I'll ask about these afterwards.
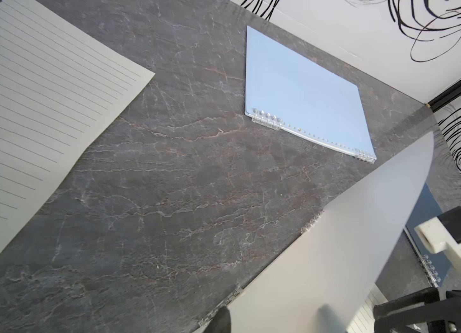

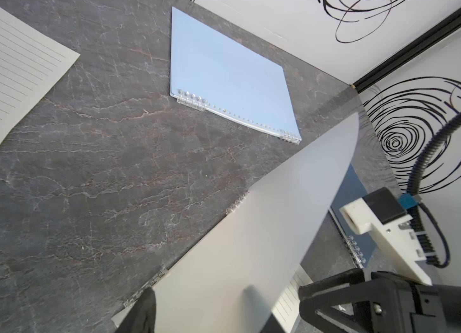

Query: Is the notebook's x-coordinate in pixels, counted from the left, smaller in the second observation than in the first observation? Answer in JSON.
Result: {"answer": "yes"}
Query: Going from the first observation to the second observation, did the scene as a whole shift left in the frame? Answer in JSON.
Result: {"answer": "yes"}
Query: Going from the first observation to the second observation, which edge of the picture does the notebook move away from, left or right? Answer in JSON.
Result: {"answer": "right"}
